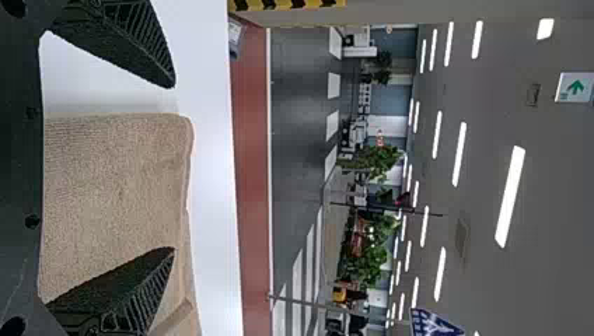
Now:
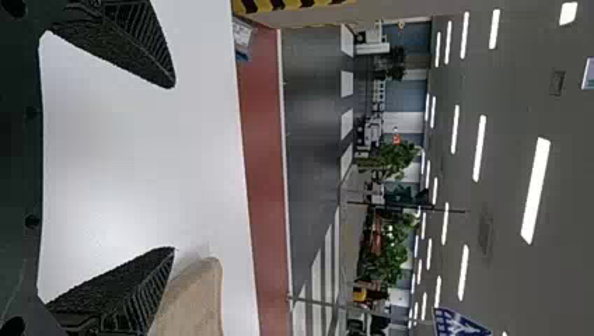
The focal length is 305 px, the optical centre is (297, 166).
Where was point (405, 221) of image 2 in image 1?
[386, 223]
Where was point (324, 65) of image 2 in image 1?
[312, 66]
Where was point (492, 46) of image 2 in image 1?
[474, 56]
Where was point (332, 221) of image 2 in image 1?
[315, 222]
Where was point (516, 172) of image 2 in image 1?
[493, 179]
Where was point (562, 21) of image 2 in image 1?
[539, 36]
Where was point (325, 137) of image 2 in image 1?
[311, 138]
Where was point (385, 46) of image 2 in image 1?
[373, 50]
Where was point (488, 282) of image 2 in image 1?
[463, 284]
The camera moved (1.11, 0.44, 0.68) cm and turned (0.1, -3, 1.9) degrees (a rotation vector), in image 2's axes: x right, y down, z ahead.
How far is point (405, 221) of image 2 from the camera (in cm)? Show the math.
Match in image 1: (386, 223)
Lens distortion: small
Without the rotation = (386, 223) rotated by (-0.1, 3, -1.9) degrees = (406, 221)
Disparity in x = 406 - 405 = 1 px, too small to triangulate
Depth by eye: about 1255.0 cm
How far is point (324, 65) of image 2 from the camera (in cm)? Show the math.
Match in image 1: (312, 66)
Lens distortion: small
Without the rotation = (312, 66) rotated by (-0.1, 3, -1.9) degrees = (325, 66)
Disparity in x = 325 - 324 = 1 px, too small to triangulate
Depth by eye: about 486.5 cm
